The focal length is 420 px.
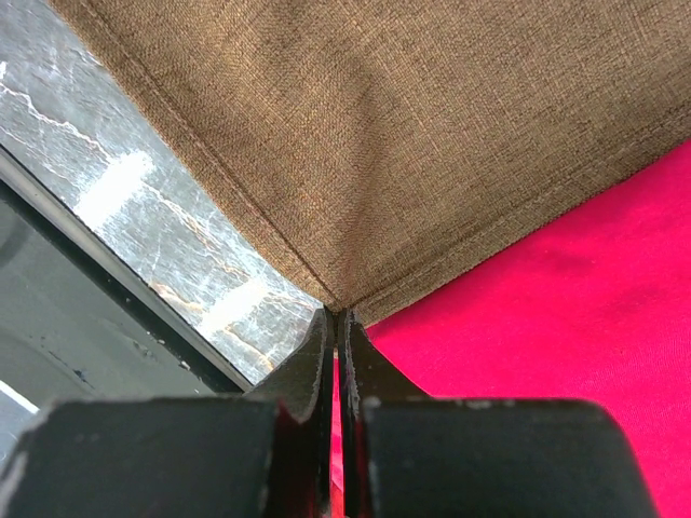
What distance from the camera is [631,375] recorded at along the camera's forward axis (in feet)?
0.457

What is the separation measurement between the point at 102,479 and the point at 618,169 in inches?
6.07

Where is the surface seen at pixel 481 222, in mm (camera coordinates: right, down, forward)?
(48, -13, 146)

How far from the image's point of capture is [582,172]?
13.6cm

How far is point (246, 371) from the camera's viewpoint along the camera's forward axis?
0.215 metres

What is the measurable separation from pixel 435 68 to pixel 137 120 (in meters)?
0.110

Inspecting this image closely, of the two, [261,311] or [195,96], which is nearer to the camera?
[195,96]

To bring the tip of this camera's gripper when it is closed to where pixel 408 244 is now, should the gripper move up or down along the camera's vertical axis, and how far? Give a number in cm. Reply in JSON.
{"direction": "up", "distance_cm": 2.6}

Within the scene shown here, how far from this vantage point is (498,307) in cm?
14.1

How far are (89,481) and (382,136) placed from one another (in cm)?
12.2

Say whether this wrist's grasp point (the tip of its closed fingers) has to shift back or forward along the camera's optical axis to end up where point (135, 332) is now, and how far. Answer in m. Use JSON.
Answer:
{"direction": "forward", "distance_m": 0.068}

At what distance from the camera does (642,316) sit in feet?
0.418

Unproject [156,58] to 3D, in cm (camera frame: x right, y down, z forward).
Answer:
(-6.0, -6.5, 13.4)

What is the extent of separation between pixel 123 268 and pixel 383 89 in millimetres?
146

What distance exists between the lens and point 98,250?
0.195 metres

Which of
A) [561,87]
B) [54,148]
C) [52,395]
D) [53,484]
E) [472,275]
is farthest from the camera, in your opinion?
[52,395]

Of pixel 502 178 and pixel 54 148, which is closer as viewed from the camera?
pixel 502 178

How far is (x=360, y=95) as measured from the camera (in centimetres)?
12.9

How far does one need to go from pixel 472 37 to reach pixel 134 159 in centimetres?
13.1

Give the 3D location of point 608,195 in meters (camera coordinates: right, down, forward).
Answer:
(0.078, -0.019, 0.124)

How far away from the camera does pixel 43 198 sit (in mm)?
185

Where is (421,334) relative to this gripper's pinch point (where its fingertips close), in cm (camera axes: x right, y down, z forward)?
(3.0, 0.6, 0.2)

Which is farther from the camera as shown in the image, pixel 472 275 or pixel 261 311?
pixel 261 311

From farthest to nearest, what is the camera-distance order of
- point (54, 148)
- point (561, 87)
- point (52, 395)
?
point (52, 395)
point (54, 148)
point (561, 87)

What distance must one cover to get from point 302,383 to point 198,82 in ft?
0.341

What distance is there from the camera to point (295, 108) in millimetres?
133

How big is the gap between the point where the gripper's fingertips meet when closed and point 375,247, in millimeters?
28
